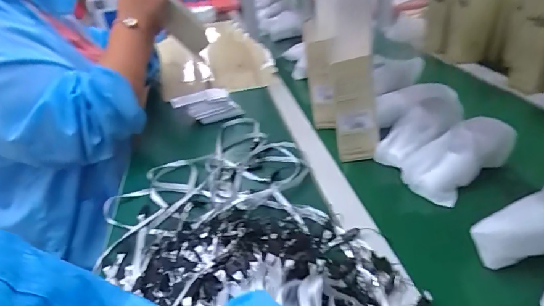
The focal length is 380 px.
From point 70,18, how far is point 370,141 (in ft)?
2.686

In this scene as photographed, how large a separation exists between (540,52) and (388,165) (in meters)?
0.427

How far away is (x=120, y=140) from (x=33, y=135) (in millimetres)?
137

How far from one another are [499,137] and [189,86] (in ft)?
2.835

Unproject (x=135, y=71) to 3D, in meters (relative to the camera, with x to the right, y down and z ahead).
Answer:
(-0.330, -0.196, 0.916)

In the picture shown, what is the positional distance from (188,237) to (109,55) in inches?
25.01

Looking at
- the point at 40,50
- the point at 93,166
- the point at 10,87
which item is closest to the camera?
the point at 10,87

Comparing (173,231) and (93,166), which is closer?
(173,231)

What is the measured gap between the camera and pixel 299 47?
1.205 meters

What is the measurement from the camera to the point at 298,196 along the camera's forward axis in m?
0.540

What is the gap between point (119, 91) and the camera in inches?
25.21

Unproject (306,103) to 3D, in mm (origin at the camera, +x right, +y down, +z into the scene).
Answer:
(91, -130, 1007)

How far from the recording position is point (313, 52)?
0.765 metres

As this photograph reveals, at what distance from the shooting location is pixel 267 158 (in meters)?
0.639

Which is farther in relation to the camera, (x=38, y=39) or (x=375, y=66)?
(x=375, y=66)

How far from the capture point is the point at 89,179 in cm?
75.1

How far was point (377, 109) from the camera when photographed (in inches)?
26.69

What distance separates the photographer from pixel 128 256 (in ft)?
1.523

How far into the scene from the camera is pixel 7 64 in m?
0.601

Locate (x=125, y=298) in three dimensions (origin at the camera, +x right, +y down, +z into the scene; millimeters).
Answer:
(-114, 113, 296)

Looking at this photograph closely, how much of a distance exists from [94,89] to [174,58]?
0.435 metres

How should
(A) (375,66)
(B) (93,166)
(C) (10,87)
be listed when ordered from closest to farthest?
(C) (10,87), (B) (93,166), (A) (375,66)

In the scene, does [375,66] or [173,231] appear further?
[375,66]
